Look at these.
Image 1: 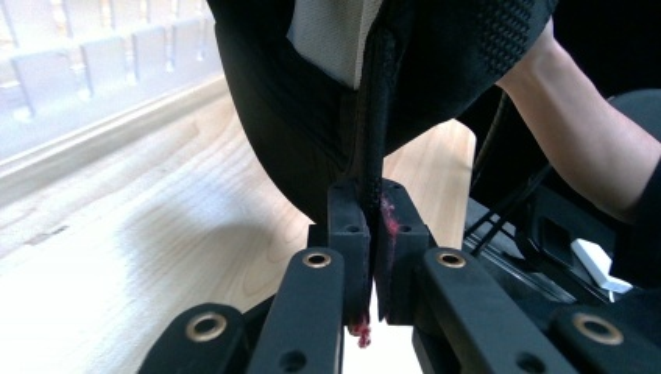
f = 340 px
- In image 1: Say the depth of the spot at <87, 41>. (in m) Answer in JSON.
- {"result_m": 0.209}
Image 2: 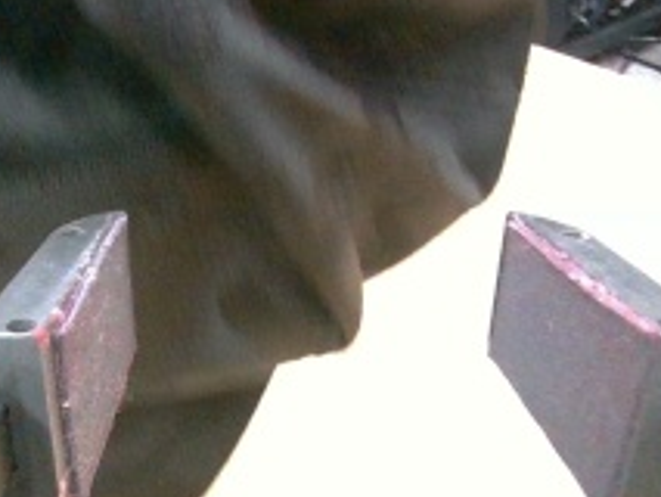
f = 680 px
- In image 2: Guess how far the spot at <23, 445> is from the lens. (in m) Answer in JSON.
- {"result_m": 0.067}
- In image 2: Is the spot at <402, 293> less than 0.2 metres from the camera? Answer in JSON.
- {"result": false}
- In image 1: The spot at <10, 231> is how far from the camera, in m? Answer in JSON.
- {"result_m": 0.183}
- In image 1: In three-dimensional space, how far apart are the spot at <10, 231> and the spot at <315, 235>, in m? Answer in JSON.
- {"result_m": 0.194}
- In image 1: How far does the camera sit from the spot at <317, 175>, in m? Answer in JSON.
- {"result_m": 0.153}
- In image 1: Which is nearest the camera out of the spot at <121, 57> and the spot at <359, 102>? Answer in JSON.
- {"result": "spot at <359, 102>"}
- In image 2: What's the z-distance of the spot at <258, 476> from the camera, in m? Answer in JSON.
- {"result_m": 0.278}
